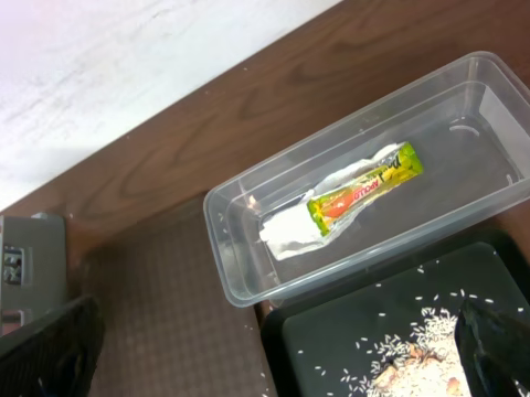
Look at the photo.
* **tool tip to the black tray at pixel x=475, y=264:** 34.1 cm.
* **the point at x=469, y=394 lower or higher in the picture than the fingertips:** Lower.
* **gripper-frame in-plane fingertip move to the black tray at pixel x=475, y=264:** Right: 20.4 cm, down: 14.3 cm.
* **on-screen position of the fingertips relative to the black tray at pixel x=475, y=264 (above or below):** Below.
